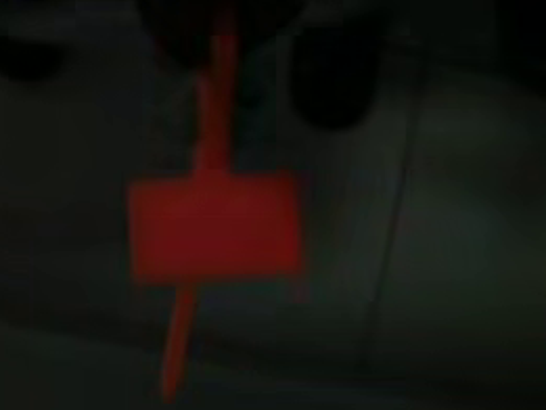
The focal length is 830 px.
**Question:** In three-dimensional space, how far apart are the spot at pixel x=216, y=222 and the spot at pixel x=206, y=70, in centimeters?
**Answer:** I get 2.5 cm.

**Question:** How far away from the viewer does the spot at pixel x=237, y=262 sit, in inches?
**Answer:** Maybe 4.6 in.

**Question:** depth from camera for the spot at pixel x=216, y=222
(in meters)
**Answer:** 0.117 m from the camera.

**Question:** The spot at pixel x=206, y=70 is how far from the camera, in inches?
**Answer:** It's roughly 4.0 in from the lens.

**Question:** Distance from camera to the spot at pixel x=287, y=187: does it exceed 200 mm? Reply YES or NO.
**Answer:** NO.

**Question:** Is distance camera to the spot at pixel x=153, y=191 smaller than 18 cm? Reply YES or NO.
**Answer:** YES.

